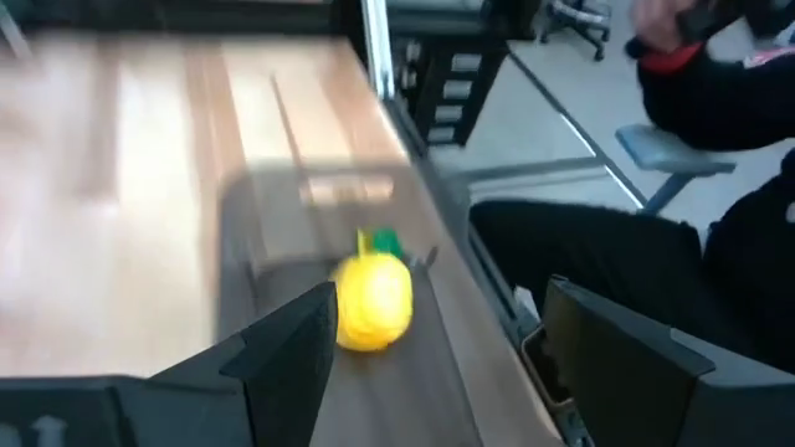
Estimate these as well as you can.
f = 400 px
From the jaws, how far left or right is the yellow lemon at pixel (370, 277)? (in inches)

Roughly 1.1 inches to the left.

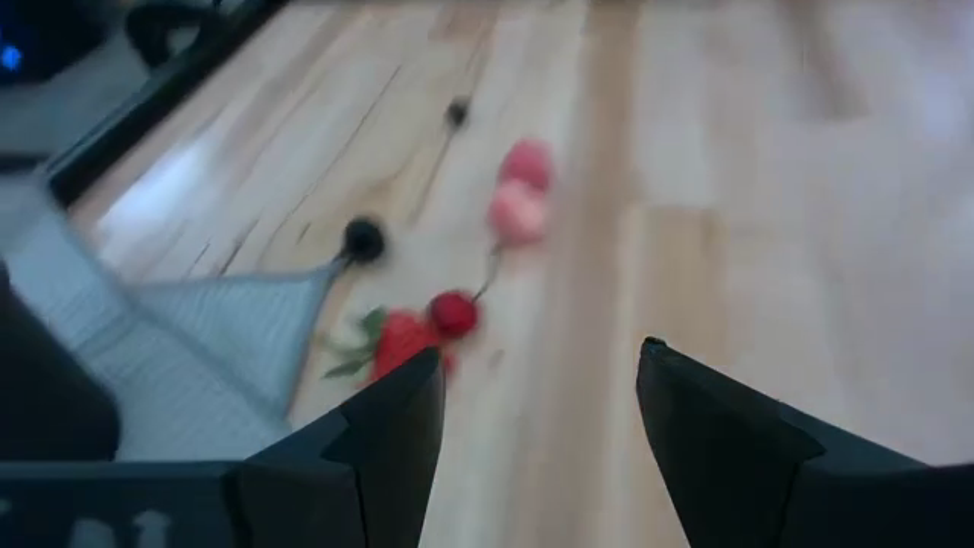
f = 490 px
From the jaws, how far left or right is the red cherry at pixel (454, 314)? (in inches)

Roughly 1.1 inches to the left.

